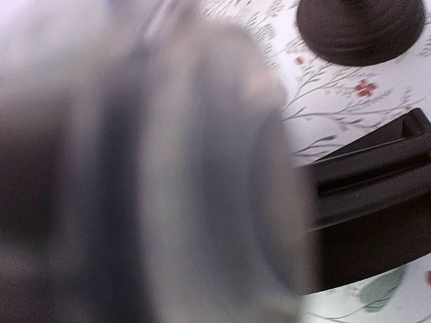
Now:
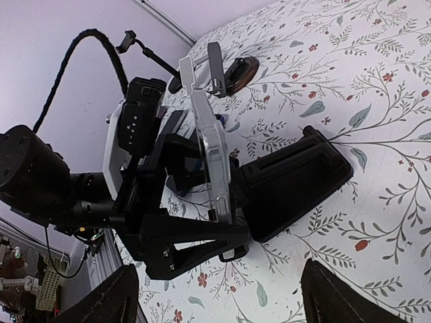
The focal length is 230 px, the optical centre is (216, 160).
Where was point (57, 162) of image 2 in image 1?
moved
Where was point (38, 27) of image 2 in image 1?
out of view
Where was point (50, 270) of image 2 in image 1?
out of view
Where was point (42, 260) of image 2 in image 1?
out of view
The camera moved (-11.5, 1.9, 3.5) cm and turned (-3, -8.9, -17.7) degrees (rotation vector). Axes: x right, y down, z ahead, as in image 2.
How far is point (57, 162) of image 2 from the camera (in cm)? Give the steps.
Same point in image 1: it moved, so can't triangulate
Depth by eye ≈ 15.9 cm
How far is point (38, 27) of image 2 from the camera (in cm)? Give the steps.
Same point in image 1: out of view, so can't triangulate
Depth by eye ≈ 54.9 cm
